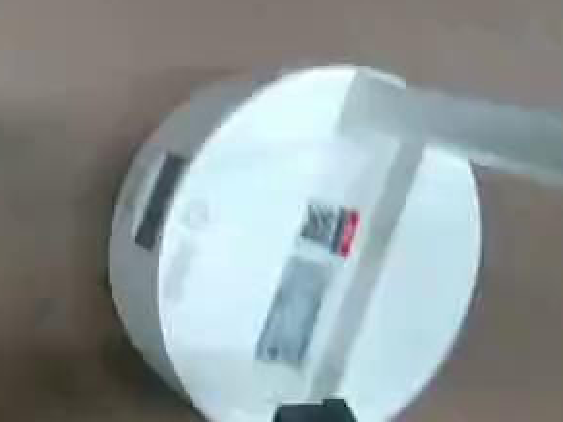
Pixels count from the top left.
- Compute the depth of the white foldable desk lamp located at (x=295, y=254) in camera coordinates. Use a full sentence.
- Looking through the camera, the white foldable desk lamp located at (x=295, y=254) is about 223mm away.
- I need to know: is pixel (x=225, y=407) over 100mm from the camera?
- yes
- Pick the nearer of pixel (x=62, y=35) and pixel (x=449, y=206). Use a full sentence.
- Comparing pixel (x=62, y=35) with pixel (x=449, y=206), the nearer to the camera is pixel (x=62, y=35).
